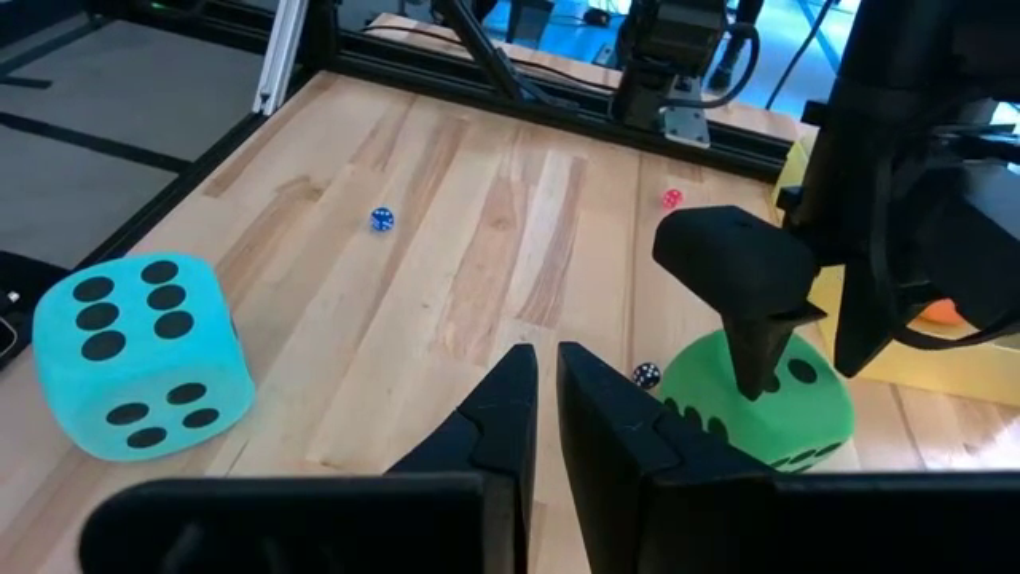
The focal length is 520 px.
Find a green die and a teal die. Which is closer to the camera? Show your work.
Green die: pixel (788, 428), depth ≈ 26.6 cm
Teal die: pixel (139, 356), depth ≈ 23.7 cm
Compare the depths: 23.7 < 26.6
Closer to the camera: teal die
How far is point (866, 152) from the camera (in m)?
0.208
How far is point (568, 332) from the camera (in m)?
0.388
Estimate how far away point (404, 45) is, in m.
0.617
